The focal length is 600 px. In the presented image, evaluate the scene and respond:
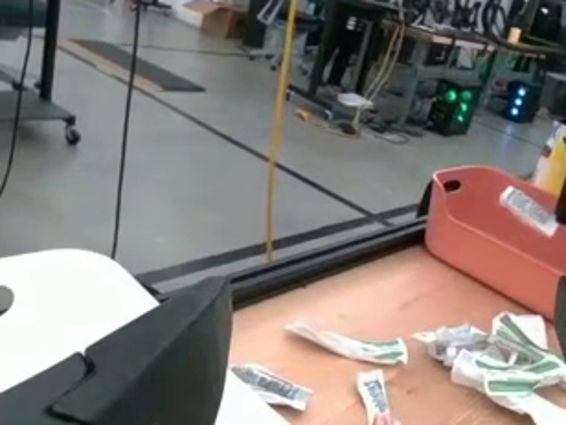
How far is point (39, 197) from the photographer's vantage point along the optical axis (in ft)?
7.282

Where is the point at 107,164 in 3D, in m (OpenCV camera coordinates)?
(-0.742, -0.206, 2.609)

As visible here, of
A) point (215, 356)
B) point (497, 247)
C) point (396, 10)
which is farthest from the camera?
point (396, 10)

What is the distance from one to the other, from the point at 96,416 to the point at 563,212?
556mm

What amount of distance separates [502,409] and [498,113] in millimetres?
5285

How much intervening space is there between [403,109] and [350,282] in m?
3.984

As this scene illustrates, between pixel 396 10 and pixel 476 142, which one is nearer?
pixel 396 10

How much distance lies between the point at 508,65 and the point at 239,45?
2.452m

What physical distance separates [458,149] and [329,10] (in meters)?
1.374

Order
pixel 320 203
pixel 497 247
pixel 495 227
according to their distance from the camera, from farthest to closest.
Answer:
1. pixel 320 203
2. pixel 495 227
3. pixel 497 247

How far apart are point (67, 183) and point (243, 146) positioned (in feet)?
3.648

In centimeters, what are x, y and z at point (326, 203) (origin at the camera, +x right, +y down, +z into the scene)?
(20.7, -4.4, 278.9)

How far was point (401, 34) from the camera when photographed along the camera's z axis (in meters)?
4.200

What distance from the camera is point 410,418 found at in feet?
1.164

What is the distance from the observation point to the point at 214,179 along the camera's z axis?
277.1 cm

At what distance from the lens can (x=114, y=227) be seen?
2.152 meters

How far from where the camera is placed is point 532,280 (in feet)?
1.675

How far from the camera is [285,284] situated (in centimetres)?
46.4

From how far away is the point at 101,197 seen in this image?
232.7 centimetres

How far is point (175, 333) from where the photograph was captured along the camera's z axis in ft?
0.272

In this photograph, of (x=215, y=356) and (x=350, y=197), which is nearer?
(x=215, y=356)

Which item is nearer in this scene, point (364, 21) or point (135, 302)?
point (135, 302)

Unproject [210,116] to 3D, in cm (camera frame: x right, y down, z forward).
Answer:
(-43.0, -57.9, 363.2)
